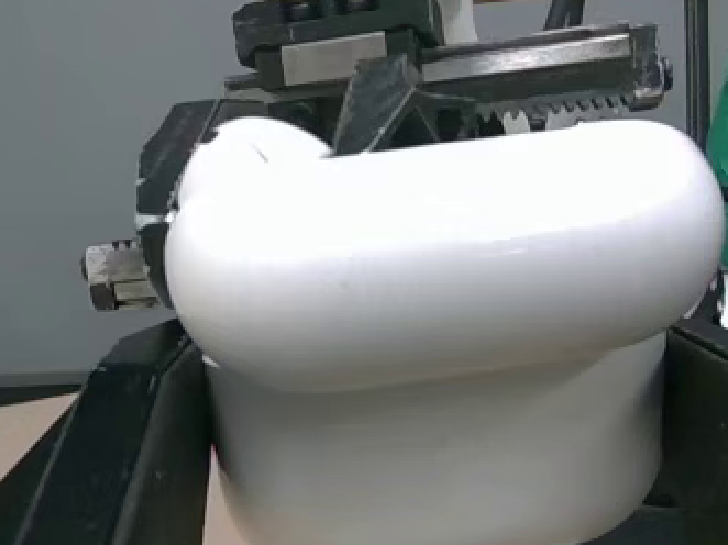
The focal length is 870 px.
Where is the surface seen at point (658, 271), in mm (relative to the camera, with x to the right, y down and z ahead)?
(25, 0, 73)

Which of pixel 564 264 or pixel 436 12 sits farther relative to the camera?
pixel 436 12

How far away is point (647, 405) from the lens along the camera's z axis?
92mm

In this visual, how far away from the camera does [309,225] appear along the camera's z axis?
74 mm

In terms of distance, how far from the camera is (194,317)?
0.075 m

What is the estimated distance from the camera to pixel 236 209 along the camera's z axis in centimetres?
7.6

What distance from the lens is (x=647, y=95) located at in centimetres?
13.6

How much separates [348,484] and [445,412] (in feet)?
0.043

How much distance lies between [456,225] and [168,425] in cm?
3.1

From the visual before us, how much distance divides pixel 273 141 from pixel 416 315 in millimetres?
37

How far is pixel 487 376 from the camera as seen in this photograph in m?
0.087

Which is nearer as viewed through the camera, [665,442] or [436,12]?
[665,442]

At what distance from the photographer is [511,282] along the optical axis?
2.87 inches

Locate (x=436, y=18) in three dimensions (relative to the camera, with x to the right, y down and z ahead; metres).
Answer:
(0.013, -0.046, 0.160)

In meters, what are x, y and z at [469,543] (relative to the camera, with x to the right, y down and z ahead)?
(0.011, 0.030, 0.094)

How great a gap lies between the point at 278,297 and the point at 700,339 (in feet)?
0.143

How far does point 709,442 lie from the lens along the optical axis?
8.4cm

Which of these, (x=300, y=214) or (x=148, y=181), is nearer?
(x=300, y=214)

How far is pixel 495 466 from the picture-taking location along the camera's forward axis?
0.092 meters
